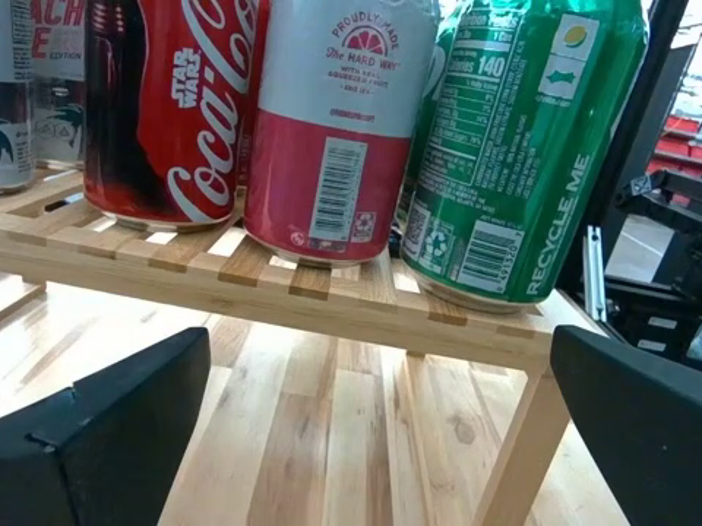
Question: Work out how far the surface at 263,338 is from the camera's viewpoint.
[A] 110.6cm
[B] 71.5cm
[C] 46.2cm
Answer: C

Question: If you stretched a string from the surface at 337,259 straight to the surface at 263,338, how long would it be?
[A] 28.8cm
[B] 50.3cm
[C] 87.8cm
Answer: A

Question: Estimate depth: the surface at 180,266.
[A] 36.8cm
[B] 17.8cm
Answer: B

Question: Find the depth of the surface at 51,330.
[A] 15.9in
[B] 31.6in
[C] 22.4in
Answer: A

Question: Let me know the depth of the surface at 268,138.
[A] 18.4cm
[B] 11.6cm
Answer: A

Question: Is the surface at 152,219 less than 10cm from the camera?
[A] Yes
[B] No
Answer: B

